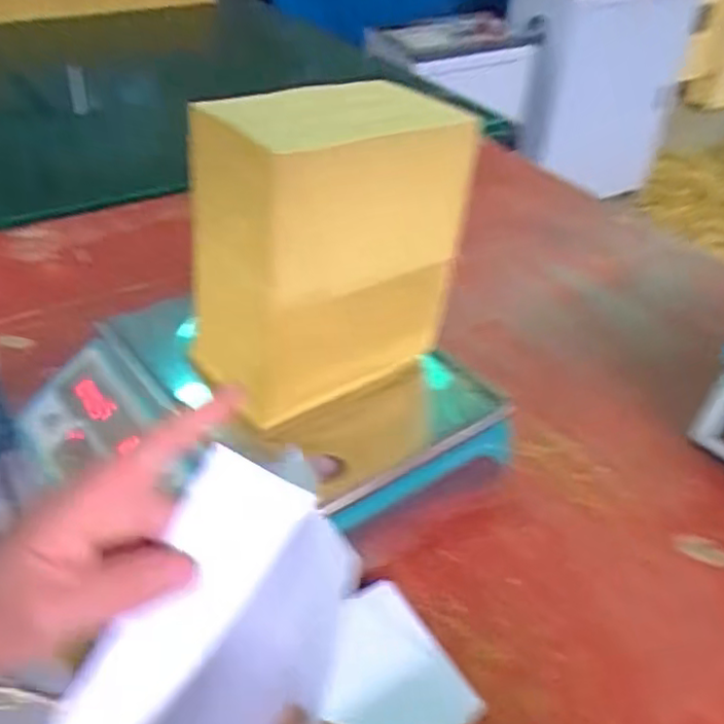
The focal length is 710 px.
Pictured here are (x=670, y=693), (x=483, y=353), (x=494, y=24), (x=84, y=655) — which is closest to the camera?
(x=84, y=655)

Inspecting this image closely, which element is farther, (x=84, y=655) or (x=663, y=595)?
(x=663, y=595)

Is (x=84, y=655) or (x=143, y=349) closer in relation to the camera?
(x=84, y=655)

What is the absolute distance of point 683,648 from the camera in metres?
0.510

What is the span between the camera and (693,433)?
0.652 metres

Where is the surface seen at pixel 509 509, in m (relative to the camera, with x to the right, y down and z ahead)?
(0.127, 0.127, 0.612)

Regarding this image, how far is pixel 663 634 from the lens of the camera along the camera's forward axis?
1.703 feet

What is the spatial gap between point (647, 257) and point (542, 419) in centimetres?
46.6

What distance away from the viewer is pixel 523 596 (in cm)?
54.4

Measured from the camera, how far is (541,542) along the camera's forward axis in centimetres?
58.5

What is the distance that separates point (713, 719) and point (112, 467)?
0.426 m

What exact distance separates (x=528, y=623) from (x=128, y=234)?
668 mm

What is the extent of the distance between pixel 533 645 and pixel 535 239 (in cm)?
67.2

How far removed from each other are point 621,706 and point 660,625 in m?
0.078

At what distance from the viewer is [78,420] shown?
58.9 centimetres

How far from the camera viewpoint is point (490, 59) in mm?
2505

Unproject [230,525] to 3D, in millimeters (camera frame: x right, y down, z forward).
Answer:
(-58, 72, 315)

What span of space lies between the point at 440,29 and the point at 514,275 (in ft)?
4.822

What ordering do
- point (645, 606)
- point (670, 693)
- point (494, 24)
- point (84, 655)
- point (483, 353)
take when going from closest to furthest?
1. point (84, 655)
2. point (670, 693)
3. point (645, 606)
4. point (483, 353)
5. point (494, 24)

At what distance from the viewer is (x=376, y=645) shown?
0.483 m

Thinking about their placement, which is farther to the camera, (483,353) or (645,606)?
(483,353)

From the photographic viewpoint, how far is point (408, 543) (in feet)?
1.896

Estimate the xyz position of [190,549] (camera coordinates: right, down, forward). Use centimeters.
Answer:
(-7.6, 8.3, 31.4)
